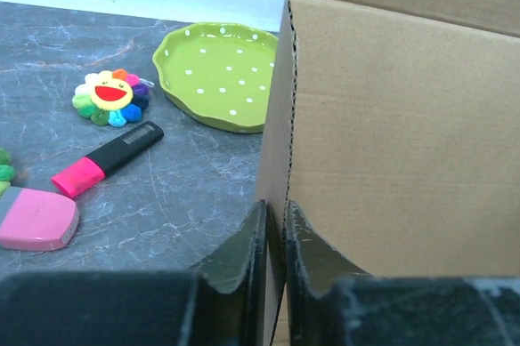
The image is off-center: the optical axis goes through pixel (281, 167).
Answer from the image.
Give three numbers, x, y, z, in inches: the position of the pink eraser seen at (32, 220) relative to the camera, with axes x right, y up, z backward.
=> (-7.2, -1.5, -9.9)
